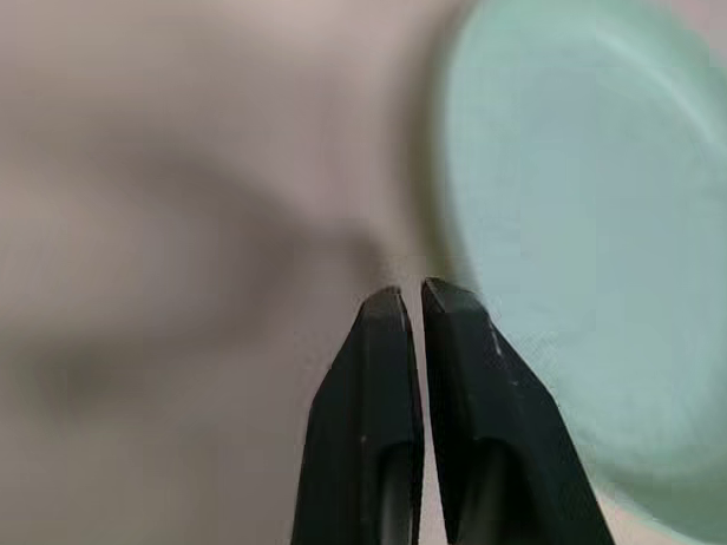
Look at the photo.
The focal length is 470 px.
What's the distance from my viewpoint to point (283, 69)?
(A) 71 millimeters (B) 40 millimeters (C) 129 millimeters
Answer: (C) 129 millimeters
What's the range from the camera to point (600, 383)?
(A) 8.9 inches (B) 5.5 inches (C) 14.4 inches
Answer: (B) 5.5 inches
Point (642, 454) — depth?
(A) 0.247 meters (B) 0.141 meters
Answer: (B) 0.141 meters
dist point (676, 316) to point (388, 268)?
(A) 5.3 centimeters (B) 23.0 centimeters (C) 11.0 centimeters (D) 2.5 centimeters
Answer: (C) 11.0 centimeters
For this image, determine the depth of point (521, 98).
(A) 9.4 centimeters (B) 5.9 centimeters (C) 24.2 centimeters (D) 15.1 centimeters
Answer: (D) 15.1 centimeters
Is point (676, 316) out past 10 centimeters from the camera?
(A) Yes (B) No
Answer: (A) Yes
